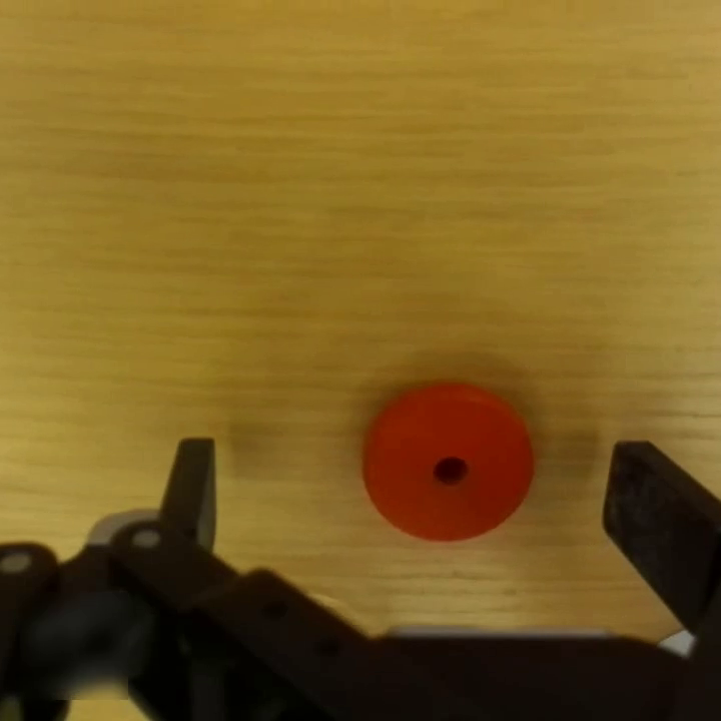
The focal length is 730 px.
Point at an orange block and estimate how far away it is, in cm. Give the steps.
Position in the image: (448, 440)
Edges: (363, 461), (534, 461)
Size in the image = 534 − 363 = 171 px
Physical size ≈ 3.7 cm
Depth = focal length × physical size / size in the image = 730 × 3.7 / 171 = 15.8 cm
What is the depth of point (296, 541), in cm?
18.1
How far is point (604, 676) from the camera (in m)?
0.089
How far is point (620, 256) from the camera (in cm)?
15.3
